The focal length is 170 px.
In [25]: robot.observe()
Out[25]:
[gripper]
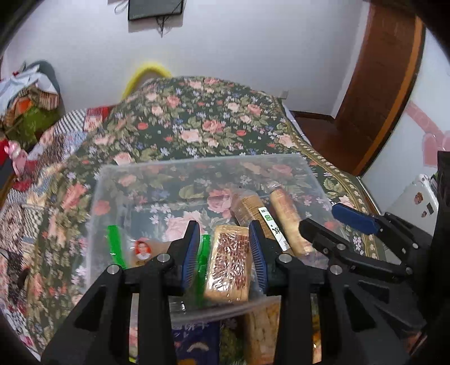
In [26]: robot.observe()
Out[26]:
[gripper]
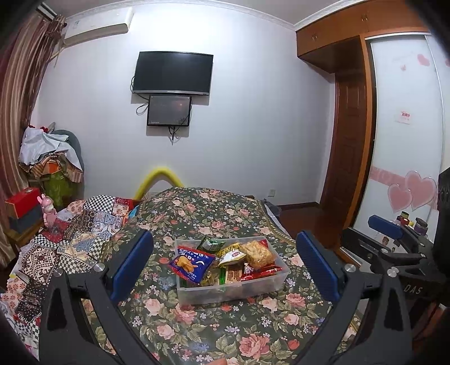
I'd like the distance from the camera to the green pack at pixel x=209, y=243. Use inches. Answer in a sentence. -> The photo places the green pack at pixel x=209, y=243 at a depth of 16.0 inches.
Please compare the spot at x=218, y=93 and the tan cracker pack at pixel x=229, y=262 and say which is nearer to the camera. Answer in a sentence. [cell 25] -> Checking the spot at x=218, y=93 against the tan cracker pack at pixel x=229, y=262, the one with less depth is the tan cracker pack at pixel x=229, y=262.
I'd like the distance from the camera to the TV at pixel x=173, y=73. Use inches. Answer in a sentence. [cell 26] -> Along the camera's viewing axis, the TV at pixel x=173, y=73 is 51.5 inches out.
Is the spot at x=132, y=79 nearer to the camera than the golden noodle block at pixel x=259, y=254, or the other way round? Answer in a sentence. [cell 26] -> Comparing how far the golden noodle block at pixel x=259, y=254 and the spot at x=132, y=79 are from the camera, the nearer is the golden noodle block at pixel x=259, y=254.
